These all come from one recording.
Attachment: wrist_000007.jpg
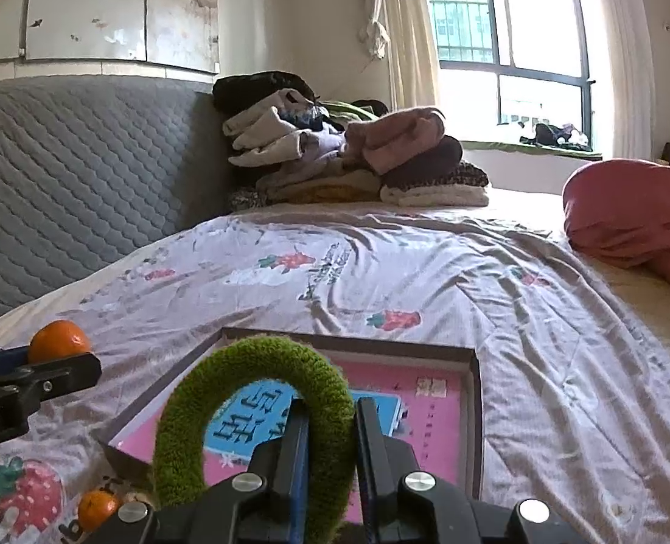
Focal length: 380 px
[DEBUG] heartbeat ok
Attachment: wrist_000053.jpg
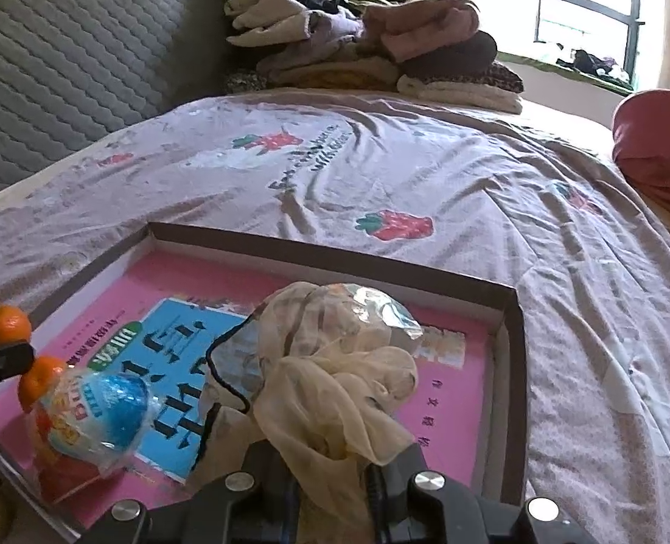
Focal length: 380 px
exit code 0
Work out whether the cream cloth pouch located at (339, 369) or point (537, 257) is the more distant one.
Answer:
point (537, 257)
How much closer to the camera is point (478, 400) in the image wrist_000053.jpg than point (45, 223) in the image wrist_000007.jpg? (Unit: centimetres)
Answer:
52.4
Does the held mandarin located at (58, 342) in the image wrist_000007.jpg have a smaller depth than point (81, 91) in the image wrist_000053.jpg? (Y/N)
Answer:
Y.
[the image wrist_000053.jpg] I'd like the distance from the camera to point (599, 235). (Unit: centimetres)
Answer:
34.0
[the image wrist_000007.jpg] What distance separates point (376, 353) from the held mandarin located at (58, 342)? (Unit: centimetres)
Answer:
31.4
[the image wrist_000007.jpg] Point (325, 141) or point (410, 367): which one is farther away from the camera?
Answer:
point (325, 141)
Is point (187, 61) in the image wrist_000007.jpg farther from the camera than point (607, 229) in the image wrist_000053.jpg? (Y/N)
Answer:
Y.
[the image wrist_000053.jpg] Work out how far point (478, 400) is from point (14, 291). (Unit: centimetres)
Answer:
39.6
